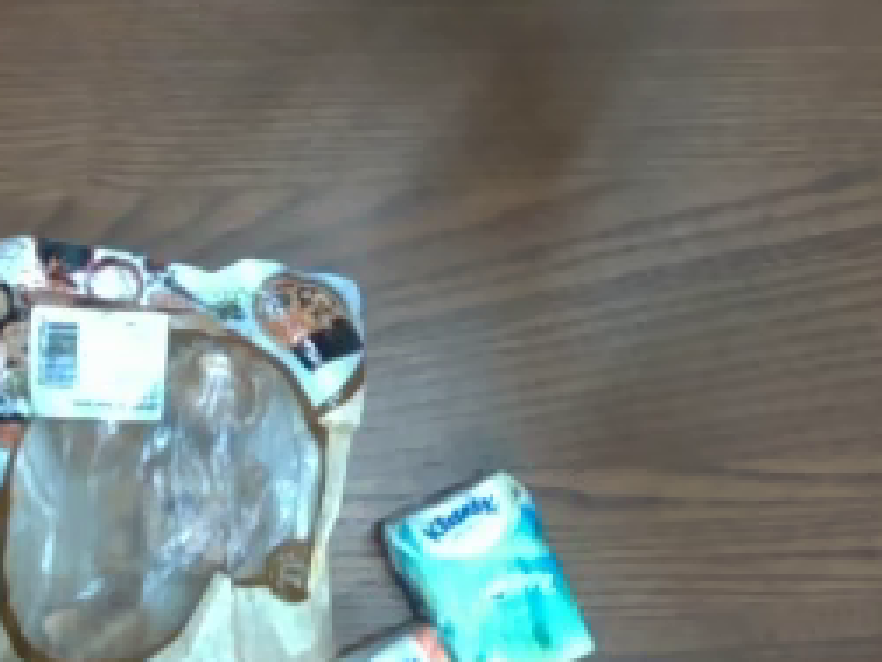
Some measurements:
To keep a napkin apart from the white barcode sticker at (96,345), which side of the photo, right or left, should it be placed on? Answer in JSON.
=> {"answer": "right"}
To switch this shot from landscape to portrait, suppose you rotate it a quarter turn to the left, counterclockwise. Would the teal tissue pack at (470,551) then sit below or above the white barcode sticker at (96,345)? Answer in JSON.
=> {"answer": "above"}
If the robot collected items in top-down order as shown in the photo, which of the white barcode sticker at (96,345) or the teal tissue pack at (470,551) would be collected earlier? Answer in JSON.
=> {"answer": "the white barcode sticker"}
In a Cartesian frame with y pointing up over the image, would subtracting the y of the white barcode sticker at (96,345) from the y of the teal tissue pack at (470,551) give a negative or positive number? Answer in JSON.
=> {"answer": "negative"}
